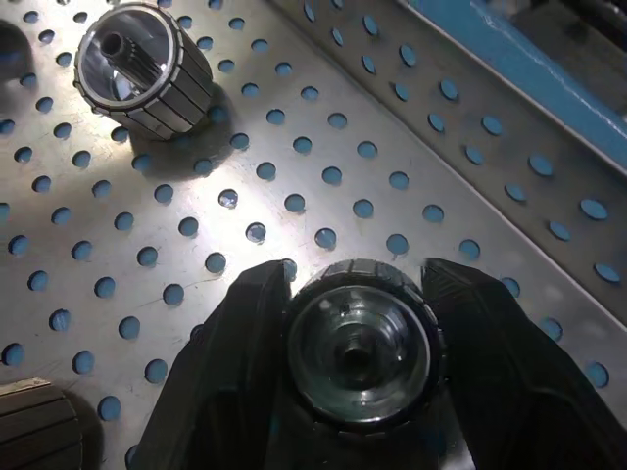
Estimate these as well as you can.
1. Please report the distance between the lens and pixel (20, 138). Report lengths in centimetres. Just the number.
14
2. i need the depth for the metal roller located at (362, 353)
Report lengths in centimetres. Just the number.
9
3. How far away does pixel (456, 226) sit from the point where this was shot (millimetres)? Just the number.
114
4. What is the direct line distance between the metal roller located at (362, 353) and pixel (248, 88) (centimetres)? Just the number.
10
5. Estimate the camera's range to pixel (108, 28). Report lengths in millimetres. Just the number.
115
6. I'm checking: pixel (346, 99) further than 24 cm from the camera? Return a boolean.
false
